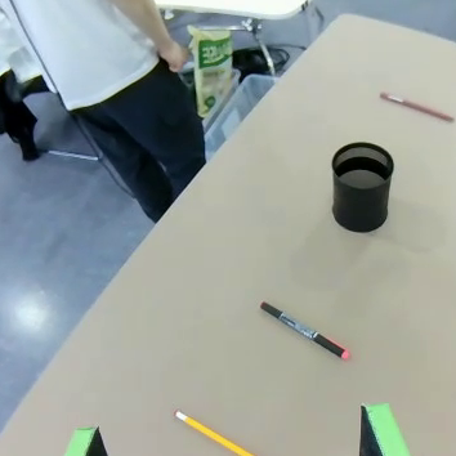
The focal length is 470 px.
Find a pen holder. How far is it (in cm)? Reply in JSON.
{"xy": [362, 165], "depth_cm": 62.3}
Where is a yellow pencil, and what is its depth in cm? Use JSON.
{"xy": [188, 420], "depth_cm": 56.9}
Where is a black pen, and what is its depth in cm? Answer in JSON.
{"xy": [325, 343], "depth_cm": 58.0}
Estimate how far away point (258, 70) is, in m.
2.208
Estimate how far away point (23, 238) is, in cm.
207.7
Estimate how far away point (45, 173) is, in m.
2.252
